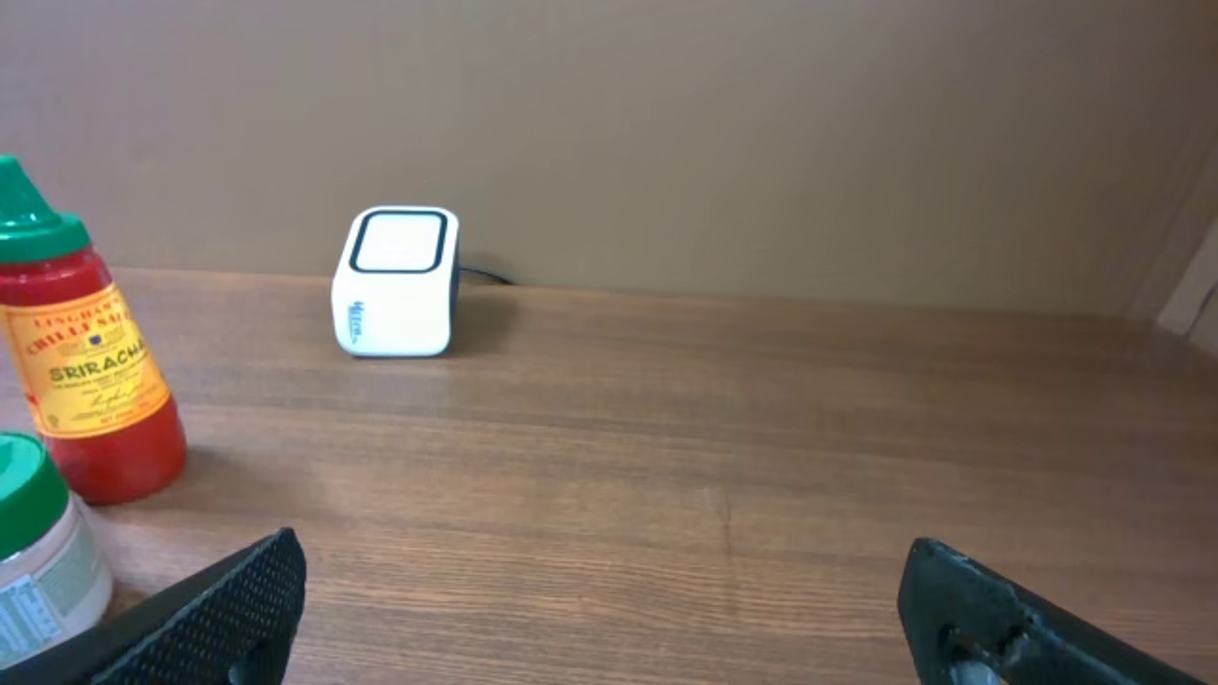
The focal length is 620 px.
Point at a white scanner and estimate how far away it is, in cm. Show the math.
Location: (394, 276)
Edges: (333, 280), (457, 280)
Size in the image = 457 - 333 = 124 px
Physical size ≈ 9.4 cm
Depth = focal length × physical size / size in the image = 620 × 9.4 / 124 = 47.0 cm
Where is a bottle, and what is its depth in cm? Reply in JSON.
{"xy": [103, 408], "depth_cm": 31.3}
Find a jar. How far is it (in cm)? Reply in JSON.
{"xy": [58, 581], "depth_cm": 24.2}
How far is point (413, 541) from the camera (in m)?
0.325
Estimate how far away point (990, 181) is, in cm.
57.3
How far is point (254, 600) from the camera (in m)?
0.081
